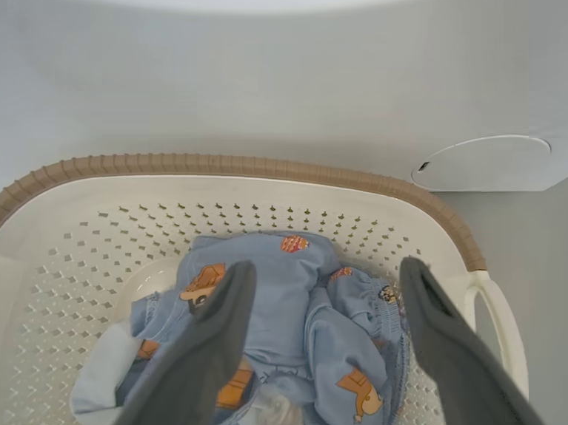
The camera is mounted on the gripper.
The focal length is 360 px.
What depth does the camera see the clothes at (288, 304) at in centimetres?
Answer:
The camera is 25.2 centimeters from the clothes at (288, 304).
Estimate depth: the basket at (221, 165). (in centimetres)
Answer:
Close to 23.1 centimeters.
Estimate, in the real 3D scene, the distance from the basket at (221, 165) to pixel (424, 355). (in centimetres)
Answer:
Close to 17.6 centimeters.
What's the camera depth reading for pixel (424, 355) in centimetres?
Answer:
8.1 centimeters, roughly.
